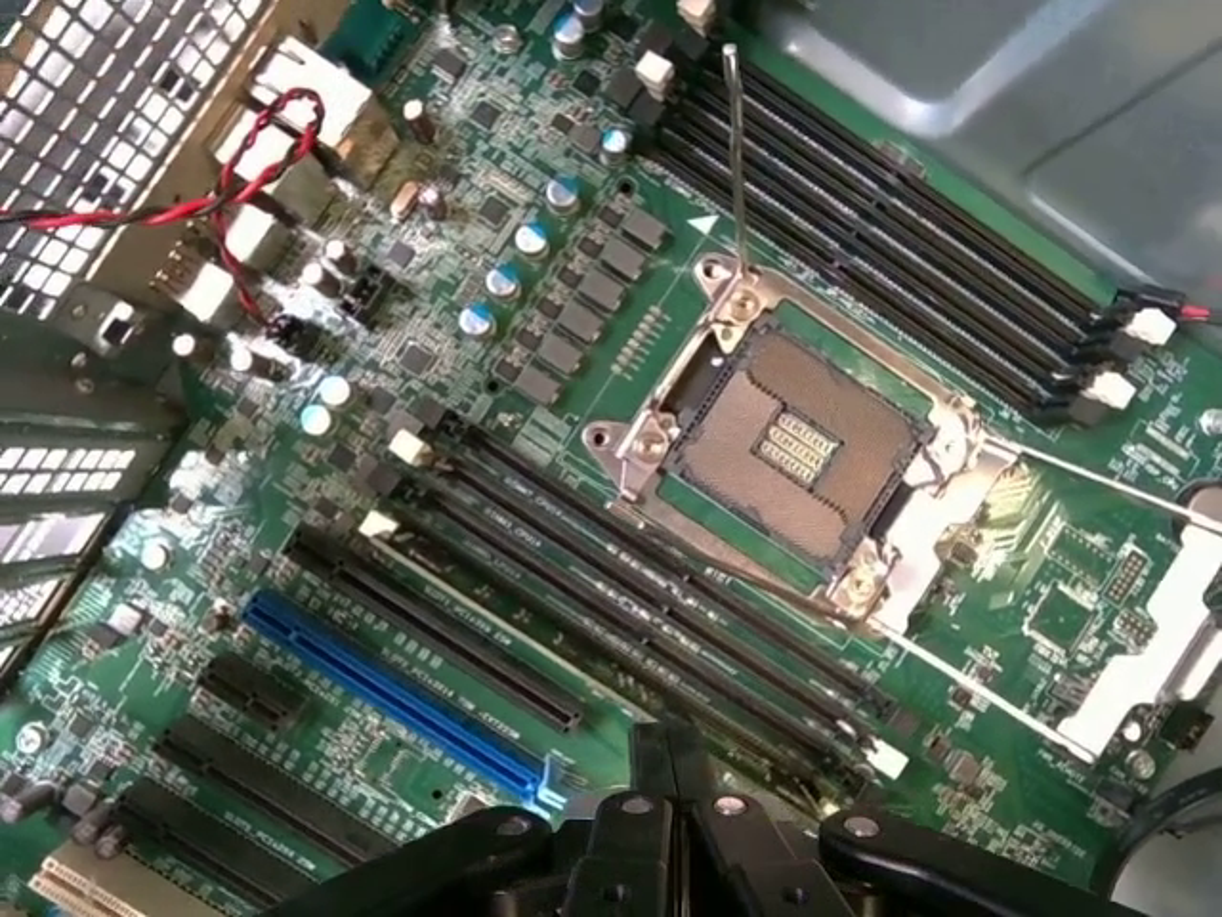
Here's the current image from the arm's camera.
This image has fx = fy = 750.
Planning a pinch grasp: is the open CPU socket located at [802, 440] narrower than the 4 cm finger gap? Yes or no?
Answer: no
